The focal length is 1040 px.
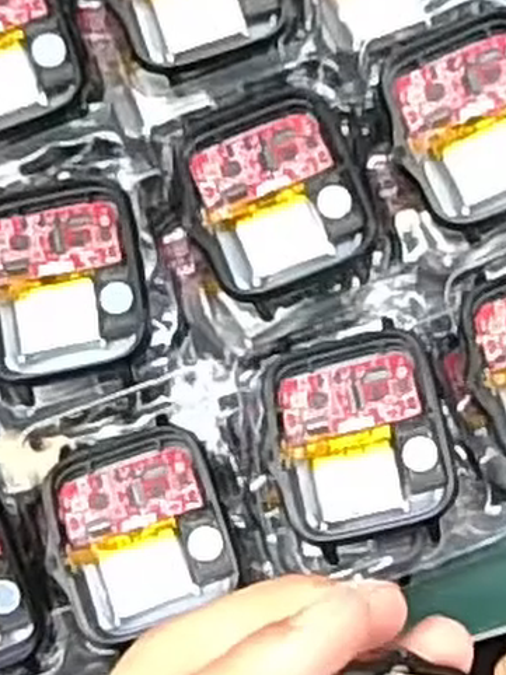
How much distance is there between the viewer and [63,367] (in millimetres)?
234

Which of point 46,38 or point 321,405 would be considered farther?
point 46,38

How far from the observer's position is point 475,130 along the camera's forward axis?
23.8cm

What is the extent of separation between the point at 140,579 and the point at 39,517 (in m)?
0.025

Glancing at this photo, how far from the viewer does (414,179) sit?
23.8cm

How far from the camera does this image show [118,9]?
0.810ft

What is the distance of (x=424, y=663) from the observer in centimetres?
18.2

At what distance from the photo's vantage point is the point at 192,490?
227 millimetres

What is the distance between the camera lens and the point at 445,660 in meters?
0.186

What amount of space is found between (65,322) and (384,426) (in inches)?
2.89

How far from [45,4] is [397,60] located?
0.080 metres

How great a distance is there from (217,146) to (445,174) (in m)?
0.051

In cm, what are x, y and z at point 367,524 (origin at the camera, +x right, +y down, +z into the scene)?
(2.5, 4.0, 21.9)

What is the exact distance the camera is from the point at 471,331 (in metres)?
0.227

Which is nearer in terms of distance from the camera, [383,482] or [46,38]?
[383,482]

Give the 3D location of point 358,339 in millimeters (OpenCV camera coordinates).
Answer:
(23, 1, 231)

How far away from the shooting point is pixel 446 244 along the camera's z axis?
0.233m

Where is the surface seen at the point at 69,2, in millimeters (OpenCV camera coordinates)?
(-41, -75, 254)

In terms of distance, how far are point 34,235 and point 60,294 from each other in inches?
0.57
